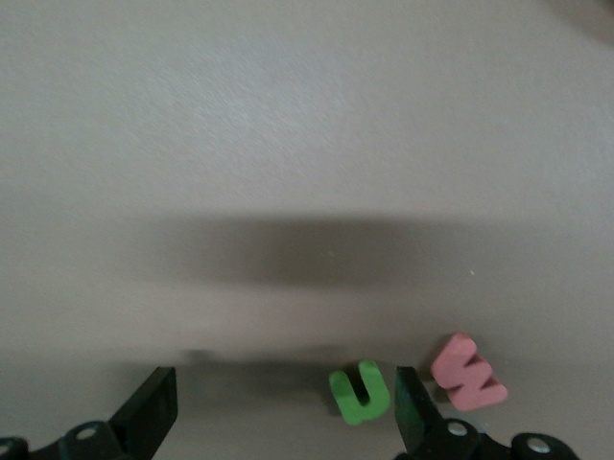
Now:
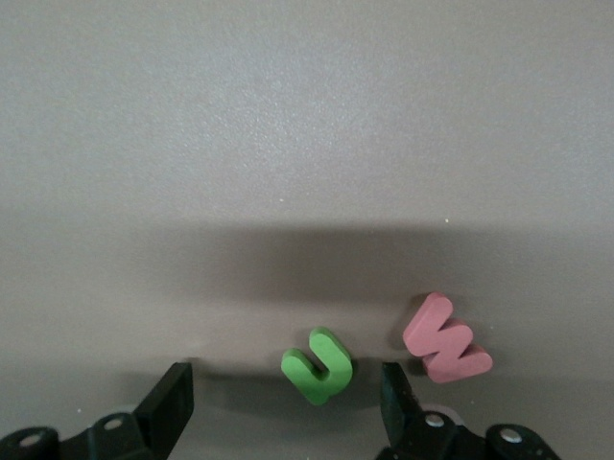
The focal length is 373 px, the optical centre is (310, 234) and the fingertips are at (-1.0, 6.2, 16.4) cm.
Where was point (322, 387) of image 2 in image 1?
[361, 411]
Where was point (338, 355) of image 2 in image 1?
[381, 387]
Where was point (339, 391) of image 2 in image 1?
[374, 417]
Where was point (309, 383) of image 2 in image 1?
[350, 405]
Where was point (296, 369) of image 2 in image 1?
[342, 390]
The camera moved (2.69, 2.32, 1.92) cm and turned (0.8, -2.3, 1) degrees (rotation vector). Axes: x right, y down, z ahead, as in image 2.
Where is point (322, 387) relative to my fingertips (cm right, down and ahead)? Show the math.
In image 1: (361, 411)
Lens distortion: small
Corrected for the turn = (361, 411) rotated by (-0.8, 2.3, -1) degrees = (380, 418)
Parallax in x = 380 - 322 = 58 px
Pixels from centre = 380 - 310 = 70 px
Depth = (focal length · move right - pixels from centre · move ahead) / parallax = (373 · 2.69 - 70 · 1.92) / 58 = (1003.37 - 134.4) / 58 = 868.97 / 58 = 15.0 cm
Right of the camera = (x - centre x) · depth / focal length = (322 - 310) · 15.0 / 373 = 0.5 cm
Down from the camera = (y - centre y) · depth / focal length = (387 - 234) · 15.0 / 373 = 6.2 cm
Offset = (right, down, depth) - fingertips = (0.5, 6.2, 15.0) - (-1.0, 6.2, 16.4) = (1.5, 0.0, -1.4) cm
Between the fingers? yes
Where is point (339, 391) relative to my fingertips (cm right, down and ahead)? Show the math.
In image 1: (374, 417)
Lens distortion: small
Corrected for the turn = (374, 417) rotated by (-0.8, 2.3, -1) degrees = (393, 424)
Parallax in x = 393 - 339 = 54 px
Pixels from centre = 393 - 310 = 83 px
Depth = (focal length · move right - pixels from centre · move ahead) / parallax = (373 · 2.69 - 83 · 1.92) / 54 = (1003.37 - 159.36) / 54 = 844.01 / 54 = 15.6 cm
Right of the camera = (x - centre x) · depth / focal length = (339 - 310) · 15.6 / 373 = 1.2 cm
Down from the camera = (y - centre y) · depth / focal length = (391 - 234) · 15.6 / 373 = 6.6 cm
Offset = (right, down, depth) - fingertips = (1.2, 6.6, 15.6) - (-1.0, 6.2, 16.4) = (2.2, 0.4, -0.8) cm
Between the fingers? maybe
